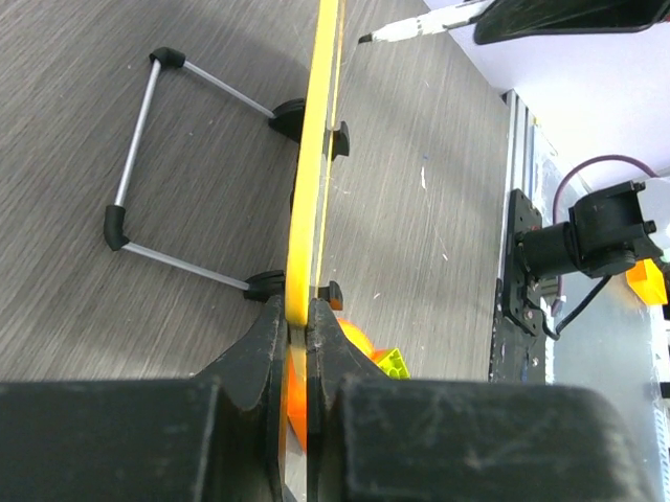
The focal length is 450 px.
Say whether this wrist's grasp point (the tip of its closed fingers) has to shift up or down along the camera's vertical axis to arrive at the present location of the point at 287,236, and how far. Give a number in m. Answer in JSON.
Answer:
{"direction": "up", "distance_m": 0.030}

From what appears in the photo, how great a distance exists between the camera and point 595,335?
0.70 m

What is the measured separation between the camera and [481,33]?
8.60 inches

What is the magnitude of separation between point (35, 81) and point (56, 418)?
0.943 ft

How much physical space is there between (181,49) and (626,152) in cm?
78.2

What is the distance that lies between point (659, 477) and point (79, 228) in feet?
2.86

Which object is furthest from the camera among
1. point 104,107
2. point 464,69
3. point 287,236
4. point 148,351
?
point 464,69

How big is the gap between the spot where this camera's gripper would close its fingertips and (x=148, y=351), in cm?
14.5

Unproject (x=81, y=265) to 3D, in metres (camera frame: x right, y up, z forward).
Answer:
(-0.140, -0.008, 0.239)

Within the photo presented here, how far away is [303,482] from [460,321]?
17.08 inches

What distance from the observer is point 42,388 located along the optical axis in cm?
3.3

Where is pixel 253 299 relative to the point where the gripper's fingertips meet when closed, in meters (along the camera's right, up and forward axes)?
(-0.043, -0.015, 0.160)

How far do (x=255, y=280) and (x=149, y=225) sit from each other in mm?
78

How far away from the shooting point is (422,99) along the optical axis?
1.799ft

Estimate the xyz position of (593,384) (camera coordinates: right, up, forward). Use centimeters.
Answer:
(35.8, -18.6, 65.1)

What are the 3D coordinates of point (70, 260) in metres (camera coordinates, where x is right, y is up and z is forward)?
(-0.144, -0.005, 0.236)

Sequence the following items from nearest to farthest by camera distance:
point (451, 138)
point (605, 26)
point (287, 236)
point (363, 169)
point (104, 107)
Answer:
point (605, 26) < point (104, 107) < point (287, 236) < point (363, 169) < point (451, 138)

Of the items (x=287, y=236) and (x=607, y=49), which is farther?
(x=607, y=49)

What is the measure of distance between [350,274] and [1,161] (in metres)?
0.25

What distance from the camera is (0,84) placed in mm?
235

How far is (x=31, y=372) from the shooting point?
21.0 centimetres

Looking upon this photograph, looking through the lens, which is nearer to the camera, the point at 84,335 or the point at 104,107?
the point at 84,335

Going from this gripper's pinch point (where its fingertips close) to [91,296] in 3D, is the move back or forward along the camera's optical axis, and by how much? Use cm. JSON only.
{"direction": "forward", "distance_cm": 9.0}

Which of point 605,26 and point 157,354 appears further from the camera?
point 157,354

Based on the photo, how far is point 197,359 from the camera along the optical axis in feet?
0.89

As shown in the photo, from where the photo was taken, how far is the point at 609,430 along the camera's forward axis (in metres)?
0.04

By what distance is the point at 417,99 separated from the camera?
54.0 cm
